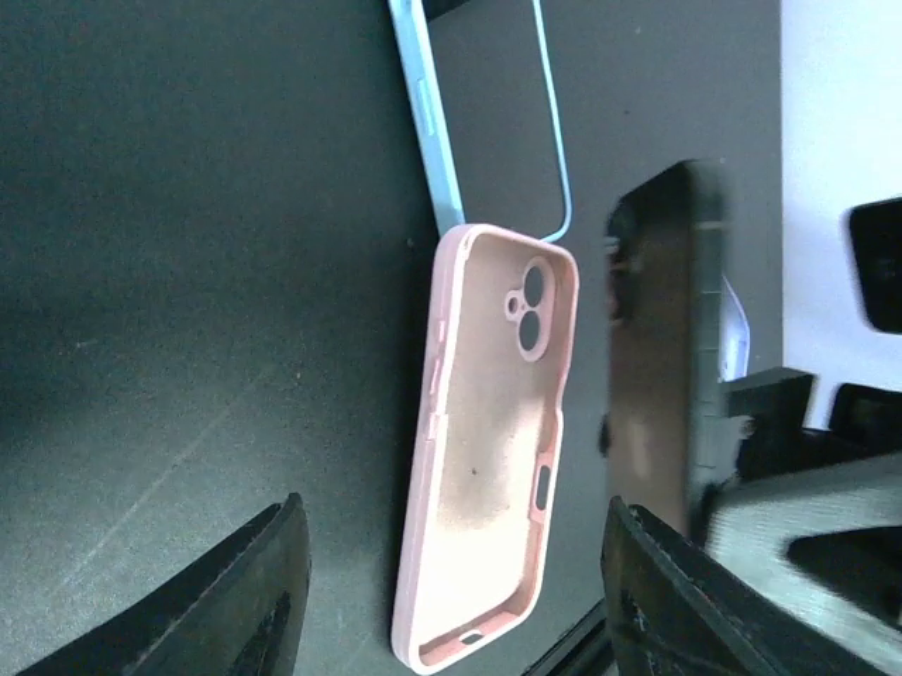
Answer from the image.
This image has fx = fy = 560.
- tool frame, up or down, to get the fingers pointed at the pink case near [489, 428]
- Down
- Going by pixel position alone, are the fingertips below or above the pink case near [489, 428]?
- Below
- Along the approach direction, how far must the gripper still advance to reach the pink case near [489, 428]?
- 9.9 cm
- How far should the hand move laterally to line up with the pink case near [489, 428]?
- Right 1.2 cm
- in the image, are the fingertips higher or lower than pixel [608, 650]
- Higher
